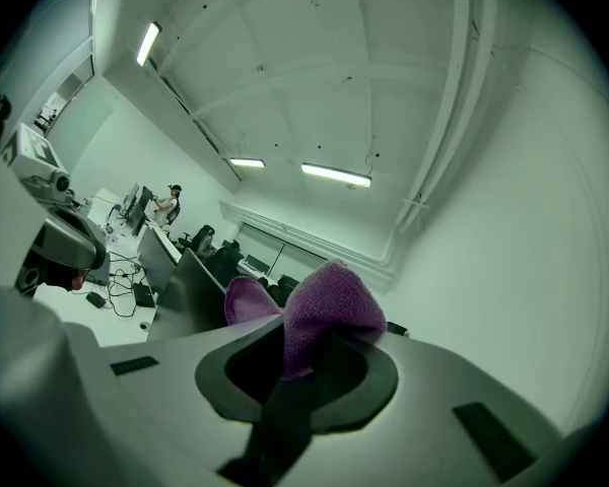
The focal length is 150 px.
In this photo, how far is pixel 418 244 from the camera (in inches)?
93.55

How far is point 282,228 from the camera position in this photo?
3.940m

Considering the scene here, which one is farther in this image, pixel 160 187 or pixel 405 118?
pixel 160 187

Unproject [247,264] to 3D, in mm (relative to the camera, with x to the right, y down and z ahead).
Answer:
(-1491, 545, 3820)

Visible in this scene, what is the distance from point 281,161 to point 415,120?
9.910 ft

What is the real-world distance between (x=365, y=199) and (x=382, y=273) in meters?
1.685

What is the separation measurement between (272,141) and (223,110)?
135.9 centimetres

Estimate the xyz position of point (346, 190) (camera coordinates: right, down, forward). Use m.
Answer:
(0.964, -1.214, 3.330)

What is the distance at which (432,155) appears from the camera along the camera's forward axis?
3.849ft

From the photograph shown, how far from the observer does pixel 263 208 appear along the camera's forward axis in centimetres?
442.1

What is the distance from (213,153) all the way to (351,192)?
428.7cm

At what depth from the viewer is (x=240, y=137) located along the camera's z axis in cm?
328.2

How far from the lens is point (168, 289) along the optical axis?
22.3 cm

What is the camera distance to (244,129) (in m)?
2.942

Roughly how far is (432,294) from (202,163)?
5804mm

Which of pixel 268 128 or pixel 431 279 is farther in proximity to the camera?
pixel 268 128

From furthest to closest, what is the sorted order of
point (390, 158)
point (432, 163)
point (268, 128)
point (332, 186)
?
point (332, 186) > point (268, 128) > point (390, 158) > point (432, 163)

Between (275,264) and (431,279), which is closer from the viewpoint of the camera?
(431,279)

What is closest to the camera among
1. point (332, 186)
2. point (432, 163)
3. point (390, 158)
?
point (432, 163)

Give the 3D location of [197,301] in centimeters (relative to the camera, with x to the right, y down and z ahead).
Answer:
(-15.5, 8.5, 18.7)

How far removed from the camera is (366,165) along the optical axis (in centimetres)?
252.6

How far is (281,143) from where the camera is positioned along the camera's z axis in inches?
117.46

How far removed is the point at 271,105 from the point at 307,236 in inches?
108.71
